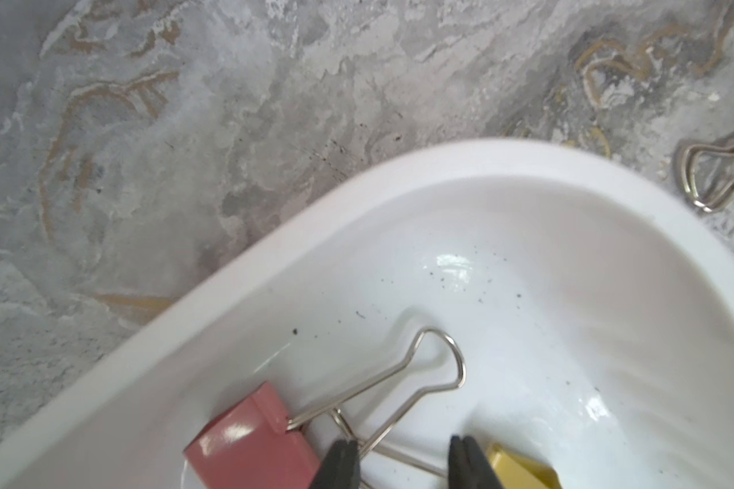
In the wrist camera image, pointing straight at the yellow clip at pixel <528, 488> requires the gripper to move down.
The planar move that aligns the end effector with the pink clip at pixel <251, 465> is 47 mm left and 24 mm down.
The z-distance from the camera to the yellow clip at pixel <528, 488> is 113 mm.
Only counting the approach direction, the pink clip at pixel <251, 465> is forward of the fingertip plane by 13 mm.
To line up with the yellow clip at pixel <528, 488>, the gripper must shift right.
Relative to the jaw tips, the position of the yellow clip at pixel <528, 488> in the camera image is lower.
